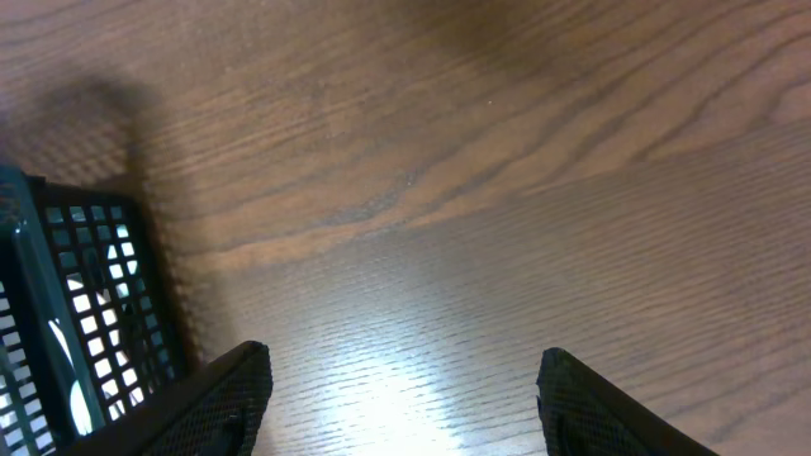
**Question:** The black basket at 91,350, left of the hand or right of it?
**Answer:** Left.

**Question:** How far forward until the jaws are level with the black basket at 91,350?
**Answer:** Roughly 0.097m.

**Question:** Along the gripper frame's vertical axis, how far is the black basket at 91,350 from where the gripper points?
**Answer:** 0.079m down.

